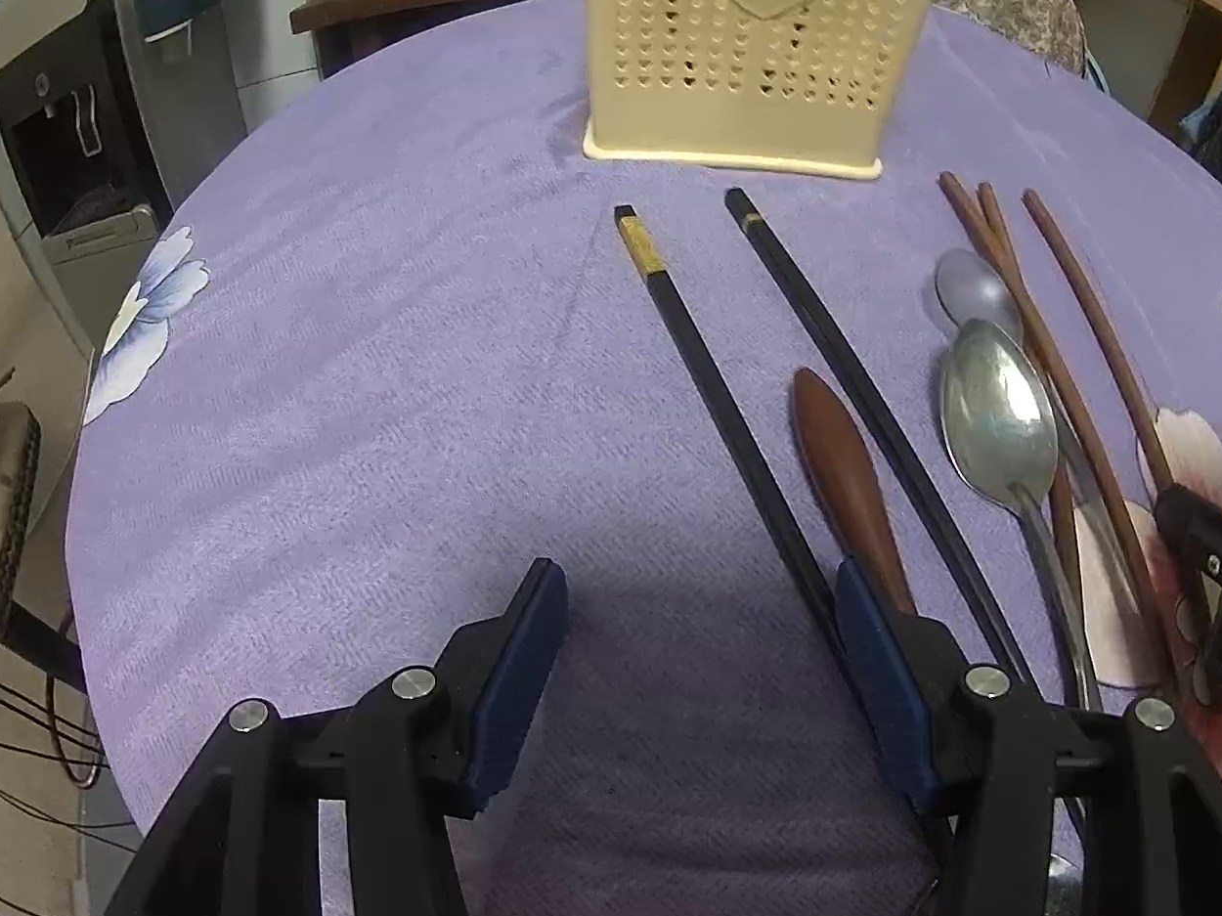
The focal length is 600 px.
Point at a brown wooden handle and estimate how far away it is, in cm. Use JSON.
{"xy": [843, 472], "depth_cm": 14.1}
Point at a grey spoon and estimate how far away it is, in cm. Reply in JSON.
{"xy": [975, 291], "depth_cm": 18.3}
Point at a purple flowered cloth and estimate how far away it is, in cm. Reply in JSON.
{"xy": [359, 345], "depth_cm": 16.1}
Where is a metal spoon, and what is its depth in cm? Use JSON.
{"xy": [999, 423], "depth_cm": 14.5}
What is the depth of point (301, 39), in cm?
61.1
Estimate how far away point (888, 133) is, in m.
0.280
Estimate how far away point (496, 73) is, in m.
0.292
